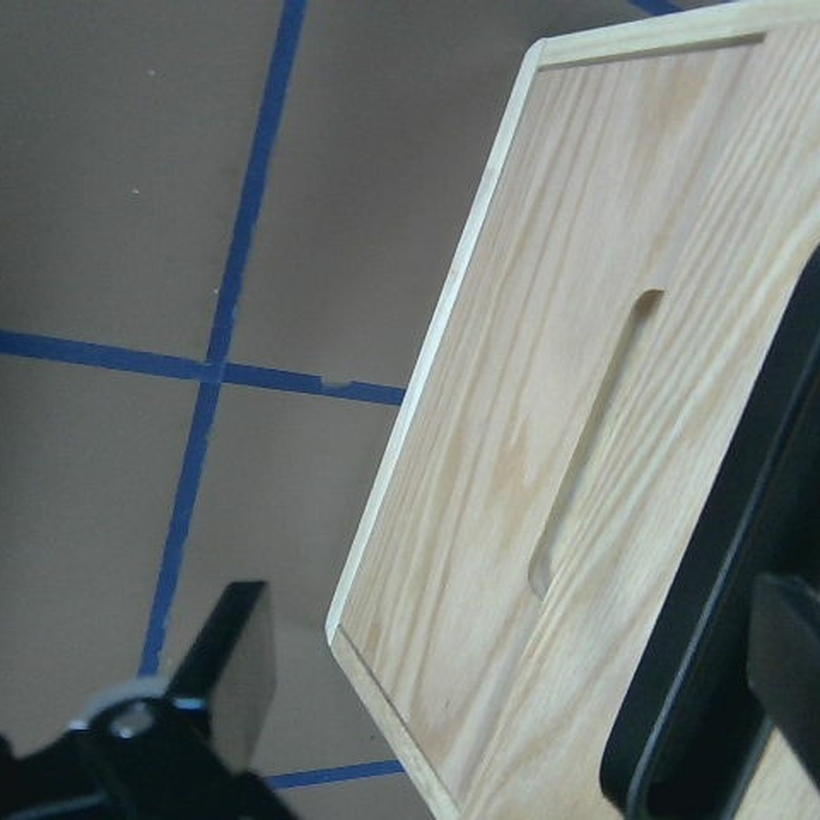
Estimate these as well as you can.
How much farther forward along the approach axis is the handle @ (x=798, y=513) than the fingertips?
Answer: Looks like 2 in.
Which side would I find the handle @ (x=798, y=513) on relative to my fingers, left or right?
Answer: Easy: right.
